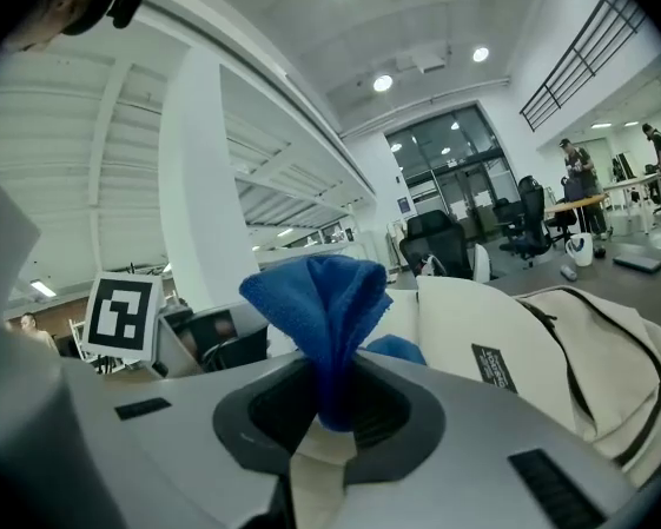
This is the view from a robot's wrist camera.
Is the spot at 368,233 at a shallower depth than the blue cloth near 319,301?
no
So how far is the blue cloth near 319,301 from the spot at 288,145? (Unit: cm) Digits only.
249.9
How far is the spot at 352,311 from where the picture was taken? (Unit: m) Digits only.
0.091
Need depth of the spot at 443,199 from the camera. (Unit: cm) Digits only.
467.5
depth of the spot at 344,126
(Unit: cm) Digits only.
494.2
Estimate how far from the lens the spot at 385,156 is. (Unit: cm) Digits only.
490.3
